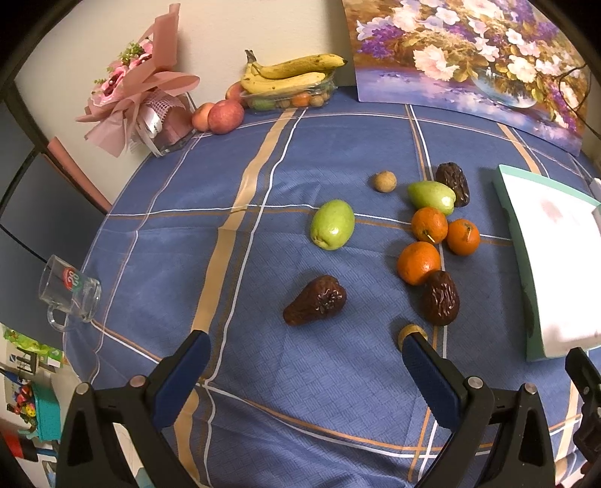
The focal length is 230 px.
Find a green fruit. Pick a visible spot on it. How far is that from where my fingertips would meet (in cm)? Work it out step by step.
Where the fingertips would meet: pixel (303, 324), depth ≈ 13.1 cm
Green fruit: pixel (332, 229), depth ≈ 19.9 cm
Forward = object depth − fingertip depth = 19.9 − 13.1 = 6.8 cm
Right of the fingertips ≈ 2.5 cm
Down from the fingertips ≈ -6.5 cm
Distance = √(forward² + right² + down²) = √(6.8² + 2.5² + (-6.5)²) = 9.7 cm
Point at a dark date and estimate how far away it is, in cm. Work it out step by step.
Position in the image: (316, 300)
Edge pixels: (290, 325), (339, 284)
Size in pixels = √((339 − 290)² + (325 − 284)²) = 64 px
Real size ≈ 5.3 cm
Depth = focal length × real size ÷ size in pixels = 230 × 5.3 ÷ 64 = 19.0 cm
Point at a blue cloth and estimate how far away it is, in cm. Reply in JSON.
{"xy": [225, 188], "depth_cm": 30.0}
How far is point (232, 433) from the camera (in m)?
0.157
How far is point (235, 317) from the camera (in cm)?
21.2
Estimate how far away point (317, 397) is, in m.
0.164
